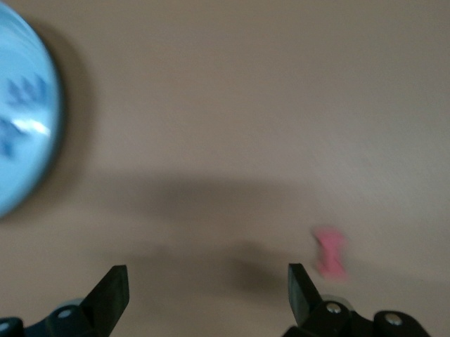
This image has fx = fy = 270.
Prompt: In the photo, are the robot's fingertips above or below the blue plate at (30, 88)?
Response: below

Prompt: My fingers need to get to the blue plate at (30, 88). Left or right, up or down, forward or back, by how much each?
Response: left 0.17m, up 0.12m, forward 0.10m

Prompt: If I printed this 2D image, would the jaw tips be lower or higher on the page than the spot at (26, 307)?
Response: higher

